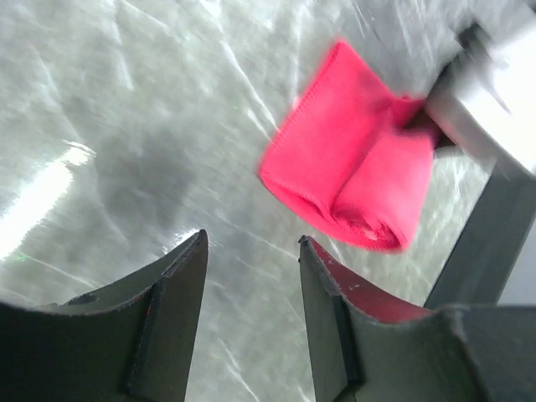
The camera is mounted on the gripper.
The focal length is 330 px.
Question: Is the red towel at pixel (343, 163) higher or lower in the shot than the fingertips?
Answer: The red towel at pixel (343, 163) is higher in the shot.

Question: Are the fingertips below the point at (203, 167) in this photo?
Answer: Yes.

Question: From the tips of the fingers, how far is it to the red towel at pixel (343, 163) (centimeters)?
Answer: Something like 16.3 cm.

